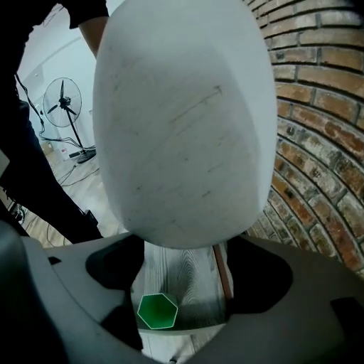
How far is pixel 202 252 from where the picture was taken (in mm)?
263

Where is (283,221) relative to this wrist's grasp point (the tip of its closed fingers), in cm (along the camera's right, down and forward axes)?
(36.0, 9.0, 17.5)

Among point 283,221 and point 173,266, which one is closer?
point 173,266

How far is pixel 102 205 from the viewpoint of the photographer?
2.784 feet

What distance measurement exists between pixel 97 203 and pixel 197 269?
1044 mm

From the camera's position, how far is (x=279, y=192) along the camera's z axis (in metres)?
0.301

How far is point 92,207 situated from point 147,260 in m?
0.930

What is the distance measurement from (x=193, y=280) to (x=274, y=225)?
14.04 inches

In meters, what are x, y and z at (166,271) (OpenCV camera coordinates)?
(-0.041, 0.232, 0.231)

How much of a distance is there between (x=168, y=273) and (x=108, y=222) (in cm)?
73.2

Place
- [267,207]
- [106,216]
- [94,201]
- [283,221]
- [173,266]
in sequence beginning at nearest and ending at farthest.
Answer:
[173,266], [283,221], [267,207], [106,216], [94,201]

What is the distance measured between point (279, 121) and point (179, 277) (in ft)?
1.787

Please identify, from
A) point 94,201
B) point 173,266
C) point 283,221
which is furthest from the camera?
point 94,201

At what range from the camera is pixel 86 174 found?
125.8cm

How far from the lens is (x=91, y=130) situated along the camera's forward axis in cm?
160.0

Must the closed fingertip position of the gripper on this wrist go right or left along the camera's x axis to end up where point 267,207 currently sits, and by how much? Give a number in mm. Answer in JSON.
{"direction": "right", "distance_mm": 349}

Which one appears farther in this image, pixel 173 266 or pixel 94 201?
pixel 94 201

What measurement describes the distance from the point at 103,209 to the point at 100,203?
0.309ft

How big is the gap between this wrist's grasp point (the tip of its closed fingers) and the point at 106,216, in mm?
920

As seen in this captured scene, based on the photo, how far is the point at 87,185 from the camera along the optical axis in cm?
106.7

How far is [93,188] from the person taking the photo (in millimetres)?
1016

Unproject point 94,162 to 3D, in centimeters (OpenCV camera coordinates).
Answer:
(-142.5, -30.1, 147.3)

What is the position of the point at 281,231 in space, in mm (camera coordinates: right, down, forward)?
(362, 184, 289)

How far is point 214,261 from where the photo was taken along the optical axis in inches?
9.55

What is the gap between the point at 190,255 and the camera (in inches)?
10.20
